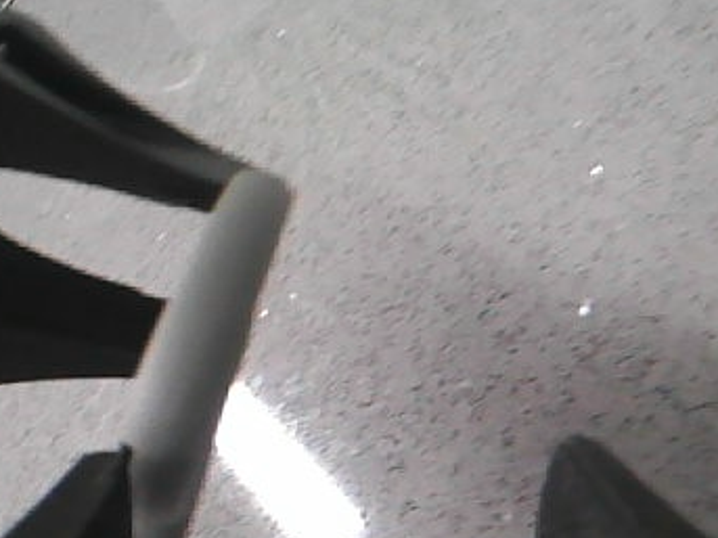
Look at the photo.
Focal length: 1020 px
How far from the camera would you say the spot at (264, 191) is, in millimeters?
179 mm.
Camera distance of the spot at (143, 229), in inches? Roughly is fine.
Around 26 in.
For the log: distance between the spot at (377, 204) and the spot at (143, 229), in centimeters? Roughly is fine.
Close to 20 cm.
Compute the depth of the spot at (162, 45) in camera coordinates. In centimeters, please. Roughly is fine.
Estimated at 80 cm.
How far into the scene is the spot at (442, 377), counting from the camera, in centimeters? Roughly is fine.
It's about 44 cm away.
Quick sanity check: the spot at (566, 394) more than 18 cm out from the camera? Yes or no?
Yes
